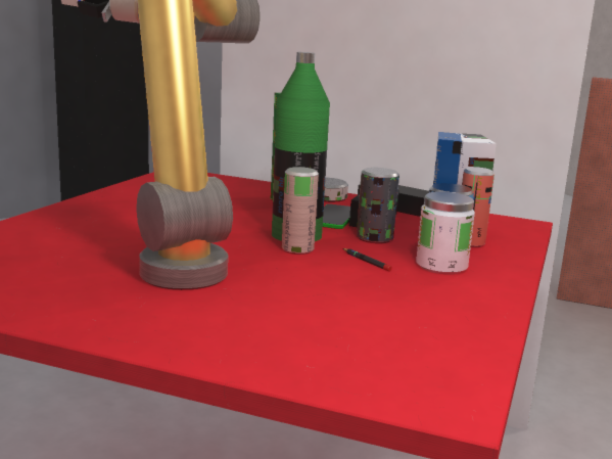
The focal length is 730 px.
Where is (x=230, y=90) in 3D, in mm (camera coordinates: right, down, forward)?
(-199, -367, 1958)

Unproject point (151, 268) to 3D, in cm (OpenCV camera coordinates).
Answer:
(-21.0, 5.3, 101.4)

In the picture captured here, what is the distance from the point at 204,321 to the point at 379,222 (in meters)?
0.433

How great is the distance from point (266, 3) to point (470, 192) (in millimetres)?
916

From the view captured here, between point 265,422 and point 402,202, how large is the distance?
2.442ft

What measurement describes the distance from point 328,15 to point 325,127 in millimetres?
700

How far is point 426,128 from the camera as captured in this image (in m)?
1.790

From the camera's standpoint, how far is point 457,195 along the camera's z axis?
3.752 feet

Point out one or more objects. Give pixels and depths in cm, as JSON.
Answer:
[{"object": "bottle", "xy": [300, 136], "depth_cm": 119.2}, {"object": "can", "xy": [377, 204], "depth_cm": 124.0}, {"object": "jar", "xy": [445, 232], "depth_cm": 110.4}]

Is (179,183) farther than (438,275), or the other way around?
(438,275)

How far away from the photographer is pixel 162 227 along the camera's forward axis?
983 mm

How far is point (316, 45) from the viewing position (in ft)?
6.039

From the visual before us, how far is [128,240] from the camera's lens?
3.969 feet

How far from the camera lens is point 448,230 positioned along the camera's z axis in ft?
3.619

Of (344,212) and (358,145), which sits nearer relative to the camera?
(344,212)

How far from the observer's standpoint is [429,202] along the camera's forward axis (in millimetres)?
1115

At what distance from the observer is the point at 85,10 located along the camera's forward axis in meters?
1.319

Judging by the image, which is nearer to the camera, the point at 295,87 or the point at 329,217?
the point at 295,87
